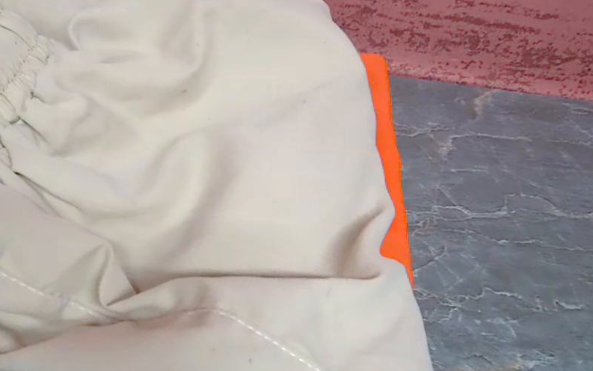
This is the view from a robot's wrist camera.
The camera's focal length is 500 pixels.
depth check: point column 520, row 320 vs point column 538, row 99, which is farther
Use a full sentence.
Of the pair point column 520, row 320 and point column 538, row 99, the one farther out is point column 538, row 99.

Point column 40, row 310 closer than 20 cm to the lens? (yes/no)
Yes.

What's the depth of point column 592, row 314 in this frame, in cm? Use a full sentence.
Looking through the camera, point column 592, row 314 is about 29.2 cm away.

Estimate how far from the lens point column 265, row 66 is. (Unit: cm) Use a full sentence.
The scene depth at point column 265, row 66 is 27.6 cm.

Is point column 133, row 302 or is point column 475, row 108 the farther one from the camera? Use a full sentence.
Of point column 133, row 302 and point column 475, row 108, the one sitting further away is point column 475, row 108.

